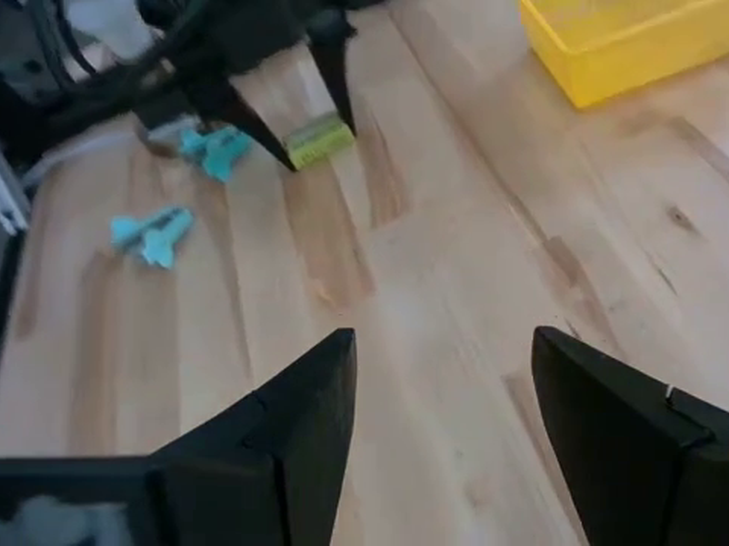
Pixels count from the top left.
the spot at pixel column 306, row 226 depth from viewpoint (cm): 34.9
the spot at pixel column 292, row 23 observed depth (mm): 278
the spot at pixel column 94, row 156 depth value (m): 0.491
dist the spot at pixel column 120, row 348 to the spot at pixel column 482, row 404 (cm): 24.3
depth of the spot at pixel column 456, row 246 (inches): 11.7
